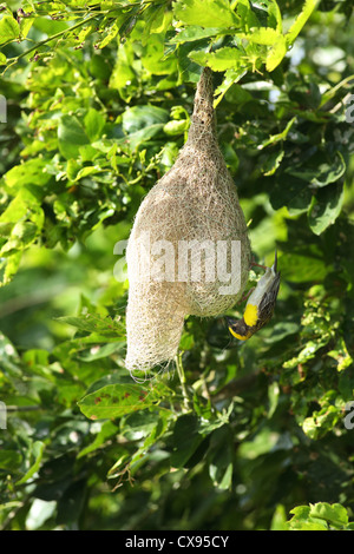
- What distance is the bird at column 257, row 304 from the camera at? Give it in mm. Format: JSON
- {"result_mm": 1434}
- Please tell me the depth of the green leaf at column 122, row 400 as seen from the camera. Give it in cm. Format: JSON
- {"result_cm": 157.2}
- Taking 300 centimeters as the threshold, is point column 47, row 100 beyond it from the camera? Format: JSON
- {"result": false}
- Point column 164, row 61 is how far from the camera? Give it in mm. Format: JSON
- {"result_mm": 1614}
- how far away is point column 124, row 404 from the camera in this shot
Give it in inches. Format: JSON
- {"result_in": 62.0}
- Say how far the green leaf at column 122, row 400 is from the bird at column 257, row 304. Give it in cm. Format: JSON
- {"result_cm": 27.7}
